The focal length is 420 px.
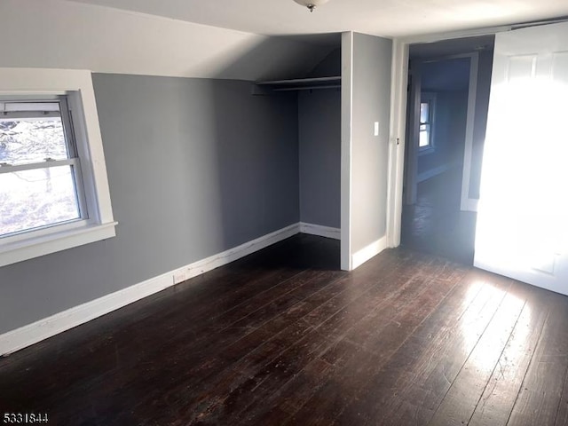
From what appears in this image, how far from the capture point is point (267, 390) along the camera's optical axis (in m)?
2.18

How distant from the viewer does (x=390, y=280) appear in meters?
3.46

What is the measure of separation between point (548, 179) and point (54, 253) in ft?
11.4

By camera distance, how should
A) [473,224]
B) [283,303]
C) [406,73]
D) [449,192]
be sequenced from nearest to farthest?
1. [283,303]
2. [406,73]
3. [473,224]
4. [449,192]

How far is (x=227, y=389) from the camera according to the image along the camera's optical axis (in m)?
2.20

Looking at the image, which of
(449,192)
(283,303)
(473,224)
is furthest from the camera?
(449,192)

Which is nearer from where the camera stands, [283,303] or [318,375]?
[318,375]

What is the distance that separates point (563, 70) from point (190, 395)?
312 centimetres

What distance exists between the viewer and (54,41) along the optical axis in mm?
2369

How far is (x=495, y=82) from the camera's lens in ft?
10.4

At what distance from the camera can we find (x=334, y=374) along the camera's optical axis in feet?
7.52

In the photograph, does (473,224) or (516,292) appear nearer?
(516,292)

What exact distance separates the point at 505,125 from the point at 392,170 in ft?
3.59

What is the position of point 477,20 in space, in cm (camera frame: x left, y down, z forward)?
(-136, -136, 293)

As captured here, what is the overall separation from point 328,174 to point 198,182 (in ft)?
4.96

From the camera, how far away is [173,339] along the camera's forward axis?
2682 mm

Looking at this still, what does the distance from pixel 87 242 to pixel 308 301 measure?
5.36 ft

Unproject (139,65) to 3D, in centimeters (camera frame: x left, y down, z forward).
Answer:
(102, -104, 293)

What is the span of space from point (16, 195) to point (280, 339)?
1912 millimetres

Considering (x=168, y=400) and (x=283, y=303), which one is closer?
(x=168, y=400)

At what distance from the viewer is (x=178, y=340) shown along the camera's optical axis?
267cm

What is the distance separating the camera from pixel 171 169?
338 cm

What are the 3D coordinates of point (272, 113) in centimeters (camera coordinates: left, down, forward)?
(12, -102, 422)
